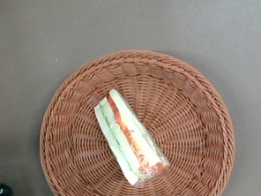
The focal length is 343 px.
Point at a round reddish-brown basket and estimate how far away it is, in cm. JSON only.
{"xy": [77, 180], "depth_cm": 56.2}
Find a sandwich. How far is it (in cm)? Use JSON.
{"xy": [129, 140], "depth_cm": 46.5}
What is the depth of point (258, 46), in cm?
54.0
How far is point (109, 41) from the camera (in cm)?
53.8
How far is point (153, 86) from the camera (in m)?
0.54
